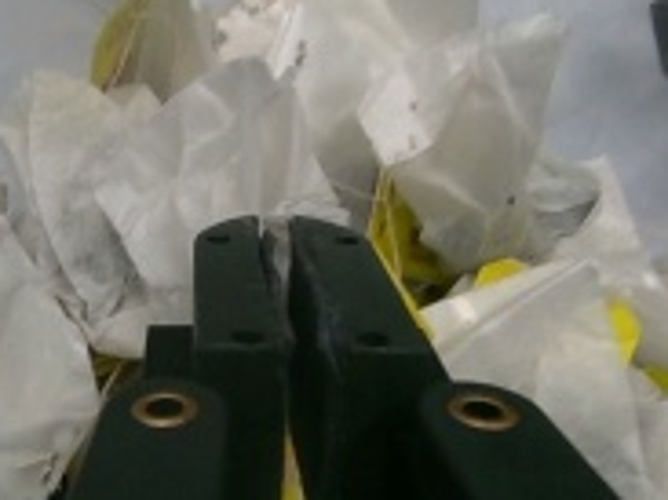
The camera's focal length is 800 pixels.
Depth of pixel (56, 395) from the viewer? It's 0.113 m away.
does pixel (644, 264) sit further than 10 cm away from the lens yes
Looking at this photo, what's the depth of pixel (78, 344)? 0.117 m from the camera.
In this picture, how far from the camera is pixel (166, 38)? Roughly 0.143 m from the viewpoint.
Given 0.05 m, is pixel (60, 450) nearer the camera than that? no
